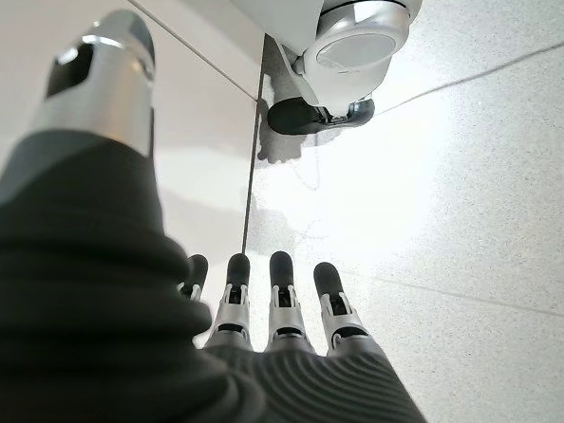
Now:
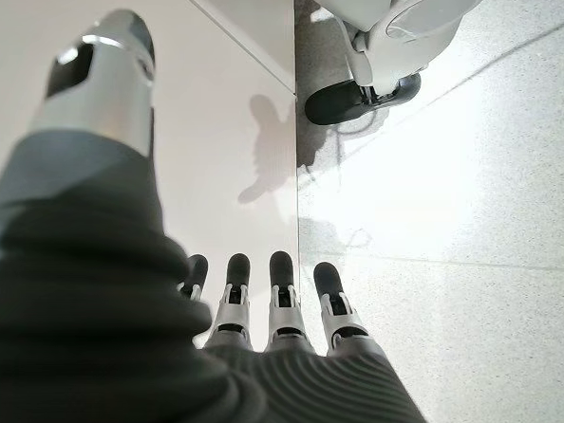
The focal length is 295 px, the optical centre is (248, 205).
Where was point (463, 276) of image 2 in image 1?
[386, 292]
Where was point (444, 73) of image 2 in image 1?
[397, 106]
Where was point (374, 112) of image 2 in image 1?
[329, 131]
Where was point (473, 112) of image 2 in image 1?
[416, 146]
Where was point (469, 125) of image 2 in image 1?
[411, 157]
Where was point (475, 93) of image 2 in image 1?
[420, 129]
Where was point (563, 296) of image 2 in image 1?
[467, 320]
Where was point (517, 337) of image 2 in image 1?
[424, 351]
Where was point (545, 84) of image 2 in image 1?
[480, 131]
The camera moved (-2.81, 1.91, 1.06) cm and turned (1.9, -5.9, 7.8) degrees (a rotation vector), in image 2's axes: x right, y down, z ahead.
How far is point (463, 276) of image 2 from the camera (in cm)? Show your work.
In image 1: (386, 292)
Lens distortion: too large to triangulate
Depth by eye: about 49.9 cm
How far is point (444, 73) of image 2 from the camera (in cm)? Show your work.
In image 1: (397, 106)
Lens distortion: too large to triangulate
Depth by eye: about 47.3 cm
